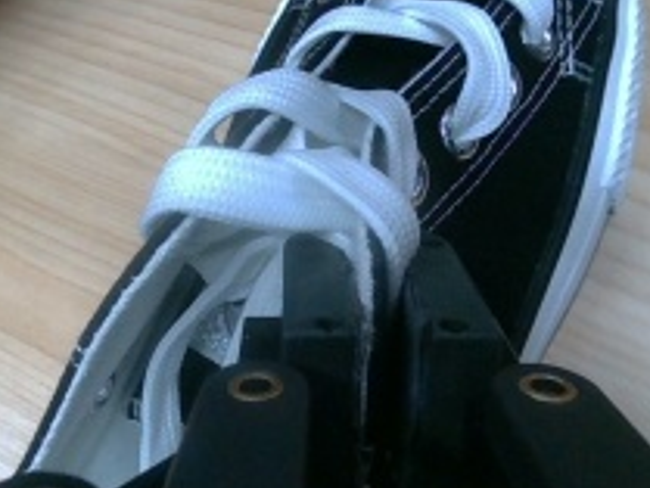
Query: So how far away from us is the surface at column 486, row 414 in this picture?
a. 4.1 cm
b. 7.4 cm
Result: b
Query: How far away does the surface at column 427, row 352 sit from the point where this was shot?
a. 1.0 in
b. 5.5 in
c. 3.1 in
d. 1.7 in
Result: c
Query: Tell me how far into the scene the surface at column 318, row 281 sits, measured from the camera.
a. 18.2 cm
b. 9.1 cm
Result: b
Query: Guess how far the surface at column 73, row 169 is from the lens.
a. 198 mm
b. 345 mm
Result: a
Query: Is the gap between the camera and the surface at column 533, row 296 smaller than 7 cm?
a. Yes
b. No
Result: b
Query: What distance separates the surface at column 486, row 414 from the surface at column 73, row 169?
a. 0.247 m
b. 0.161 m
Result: b
